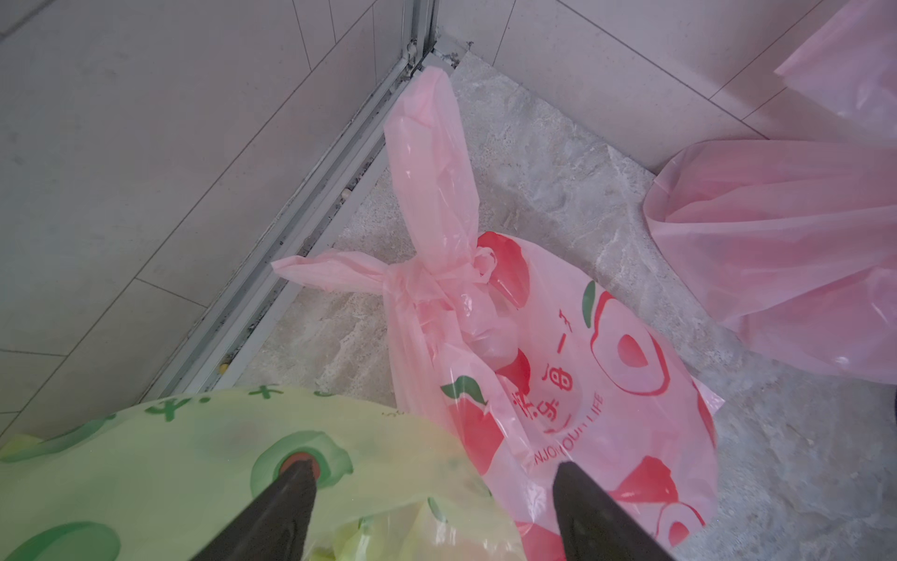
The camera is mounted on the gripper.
Lining up with the bag at pixel (771, 217) — what's the left/right and up/down move for the gripper? Reply in plain English.
=> Relative to where the gripper currently aims, the bag at pixel (771, 217) lies 9.8 inches right and 1.1 inches up.
How far is the bag at pixel (771, 217) from where the picture was taken? Reply in plain English.
=> The bag at pixel (771, 217) sits 9.2 inches from the camera.
